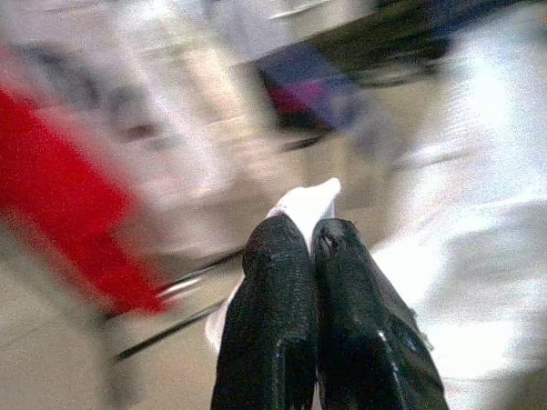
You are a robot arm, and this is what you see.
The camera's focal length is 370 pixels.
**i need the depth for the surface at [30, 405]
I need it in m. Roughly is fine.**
Its depth is about 0.82 m.

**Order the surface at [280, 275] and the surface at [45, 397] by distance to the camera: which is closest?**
That's the surface at [280, 275].

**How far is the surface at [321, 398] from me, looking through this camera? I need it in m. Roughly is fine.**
The depth is 0.07 m.

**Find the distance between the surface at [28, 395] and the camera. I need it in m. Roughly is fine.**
Its depth is about 0.83 m.

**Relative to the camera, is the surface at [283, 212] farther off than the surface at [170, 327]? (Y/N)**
N

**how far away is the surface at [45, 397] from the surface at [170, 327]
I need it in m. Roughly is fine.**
Approximately 0.31 m.

